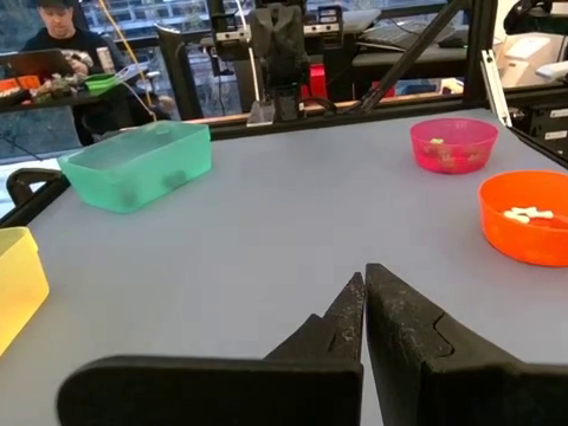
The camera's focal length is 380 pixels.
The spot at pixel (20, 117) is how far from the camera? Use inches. 140.3 in
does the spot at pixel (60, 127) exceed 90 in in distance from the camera Yes
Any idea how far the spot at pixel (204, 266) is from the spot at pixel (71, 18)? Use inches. 100.6 in
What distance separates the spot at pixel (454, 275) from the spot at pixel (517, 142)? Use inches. 13.9 in
